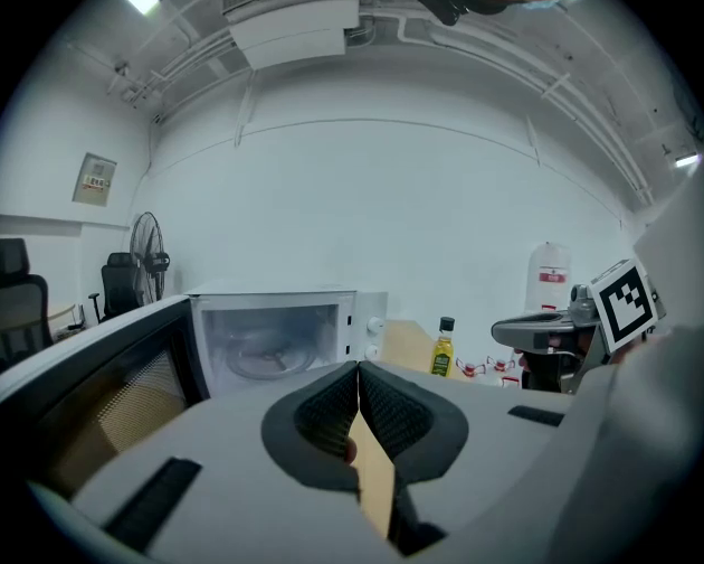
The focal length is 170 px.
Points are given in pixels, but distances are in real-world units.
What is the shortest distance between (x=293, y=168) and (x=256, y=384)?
1217 mm

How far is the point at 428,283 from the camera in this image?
0.975 meters

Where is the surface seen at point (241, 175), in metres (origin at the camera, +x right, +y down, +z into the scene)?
(-0.829, -0.799, 1.006)

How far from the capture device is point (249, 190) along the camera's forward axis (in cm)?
101.1

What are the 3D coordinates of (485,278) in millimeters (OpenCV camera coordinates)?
(882, -24, 940)

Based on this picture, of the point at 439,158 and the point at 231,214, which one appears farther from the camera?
the point at 231,214

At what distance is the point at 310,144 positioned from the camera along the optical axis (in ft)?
3.156

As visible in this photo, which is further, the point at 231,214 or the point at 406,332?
the point at 231,214

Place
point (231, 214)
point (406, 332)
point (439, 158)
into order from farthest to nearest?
point (231, 214)
point (439, 158)
point (406, 332)

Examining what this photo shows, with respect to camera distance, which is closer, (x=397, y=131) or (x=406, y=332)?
(x=406, y=332)

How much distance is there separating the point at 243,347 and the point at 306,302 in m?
0.295

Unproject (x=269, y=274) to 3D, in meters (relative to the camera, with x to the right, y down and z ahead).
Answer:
(-0.540, -0.047, 1.045)

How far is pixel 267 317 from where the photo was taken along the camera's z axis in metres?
0.542

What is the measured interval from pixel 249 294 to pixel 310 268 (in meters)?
0.760

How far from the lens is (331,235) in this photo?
3.280 feet

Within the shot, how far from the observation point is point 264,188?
1004 mm

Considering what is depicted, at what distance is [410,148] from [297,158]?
77.1cm

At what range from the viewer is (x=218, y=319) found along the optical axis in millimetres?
427

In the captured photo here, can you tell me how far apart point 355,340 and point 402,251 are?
732 millimetres

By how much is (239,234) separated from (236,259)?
17.5cm

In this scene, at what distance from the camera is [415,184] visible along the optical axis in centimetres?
93.7

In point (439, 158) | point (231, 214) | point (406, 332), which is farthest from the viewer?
point (231, 214)

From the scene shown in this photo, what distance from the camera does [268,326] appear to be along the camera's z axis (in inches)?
21.56
